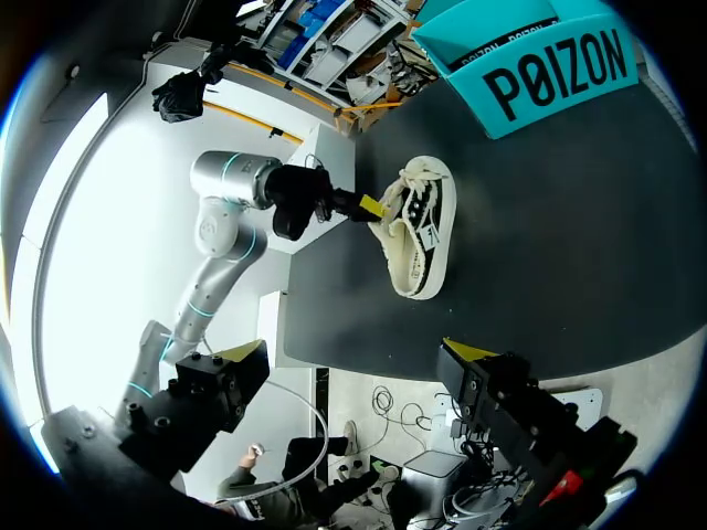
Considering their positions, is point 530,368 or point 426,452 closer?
point 530,368

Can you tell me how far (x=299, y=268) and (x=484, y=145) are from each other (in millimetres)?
661

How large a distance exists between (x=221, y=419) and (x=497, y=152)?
45.1 cm

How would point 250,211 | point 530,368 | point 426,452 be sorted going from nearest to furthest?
point 530,368, point 426,452, point 250,211

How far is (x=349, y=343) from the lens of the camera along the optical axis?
1.628ft

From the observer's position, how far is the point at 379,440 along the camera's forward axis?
3.888ft

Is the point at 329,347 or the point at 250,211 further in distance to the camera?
the point at 250,211

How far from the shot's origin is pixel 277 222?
32.6cm

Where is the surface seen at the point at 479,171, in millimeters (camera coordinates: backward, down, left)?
(-331, -155, -210)

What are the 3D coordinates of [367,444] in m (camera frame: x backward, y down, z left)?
(-1.248, 1.250, -0.083)

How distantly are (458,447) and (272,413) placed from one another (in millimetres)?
1364

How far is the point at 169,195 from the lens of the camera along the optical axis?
49.38 inches

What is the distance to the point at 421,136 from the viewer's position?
46.3 cm

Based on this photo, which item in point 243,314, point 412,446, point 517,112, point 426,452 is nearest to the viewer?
point 517,112

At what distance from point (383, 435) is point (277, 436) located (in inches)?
35.21

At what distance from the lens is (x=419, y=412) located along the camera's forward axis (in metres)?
1.05

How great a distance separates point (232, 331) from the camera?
142.4 centimetres

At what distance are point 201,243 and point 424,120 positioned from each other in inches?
21.75

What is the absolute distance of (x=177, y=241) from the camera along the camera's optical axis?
1.28 meters

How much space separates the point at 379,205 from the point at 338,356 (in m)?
0.36

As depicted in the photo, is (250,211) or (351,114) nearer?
(250,211)

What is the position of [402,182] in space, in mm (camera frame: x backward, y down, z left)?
(-363, -133, -78)

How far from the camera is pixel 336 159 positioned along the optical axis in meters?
0.61
